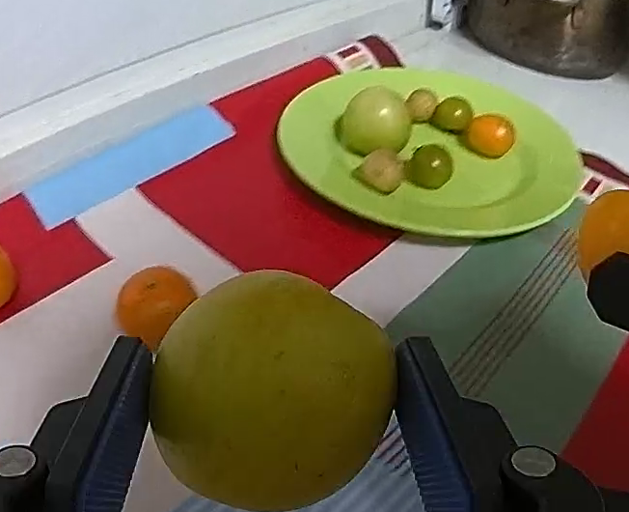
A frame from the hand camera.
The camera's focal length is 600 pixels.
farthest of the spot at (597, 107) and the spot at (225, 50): The spot at (597, 107)
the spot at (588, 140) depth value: 466 mm
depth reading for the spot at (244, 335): 104 mm
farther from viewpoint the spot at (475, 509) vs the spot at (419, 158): The spot at (419, 158)
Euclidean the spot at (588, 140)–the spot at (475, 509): 466 mm
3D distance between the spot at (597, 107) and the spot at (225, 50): 354 mm
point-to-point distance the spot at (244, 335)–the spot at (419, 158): 298 mm
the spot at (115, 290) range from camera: 315 mm
